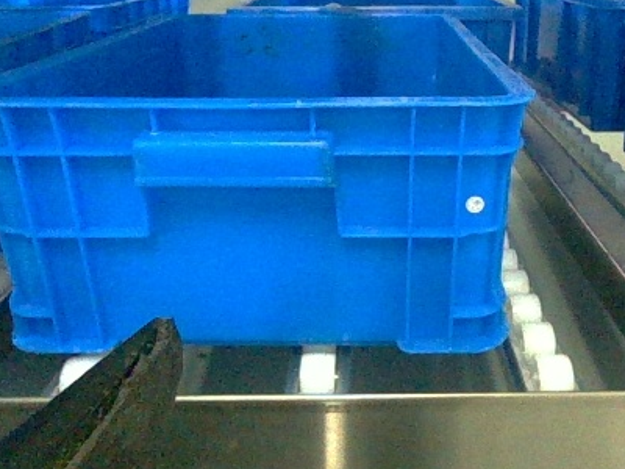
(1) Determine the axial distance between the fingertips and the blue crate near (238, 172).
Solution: 21.1 cm.
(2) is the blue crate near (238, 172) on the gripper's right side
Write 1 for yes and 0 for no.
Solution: 0
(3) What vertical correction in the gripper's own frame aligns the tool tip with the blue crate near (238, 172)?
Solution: Down 8.0 cm.
